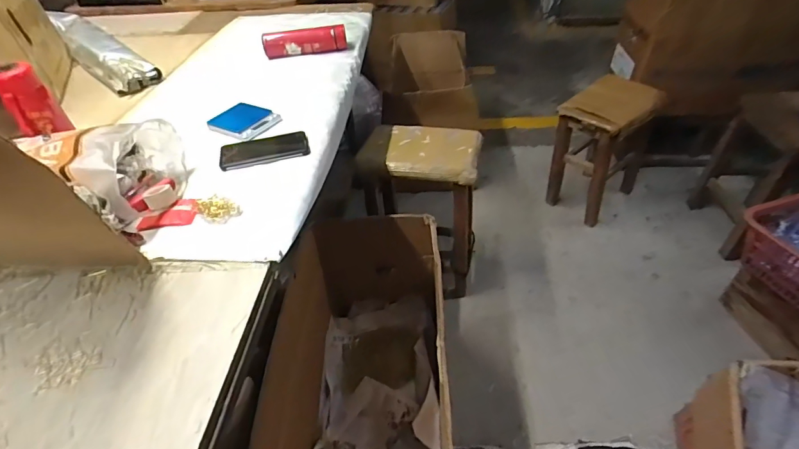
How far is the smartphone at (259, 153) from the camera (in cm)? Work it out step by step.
Edge pixels: (219, 160), (308, 142)
True size across the view ≈ 17.8 cm
Size in pixels = sqrt((308 - 219)^2 + (160 - 142)^2) = 91 px
Focal length ≈ 410 px
Distance from the camera = focal length * true size / size in pixels = 410 * 17.8 / 91 = 80.2 cm
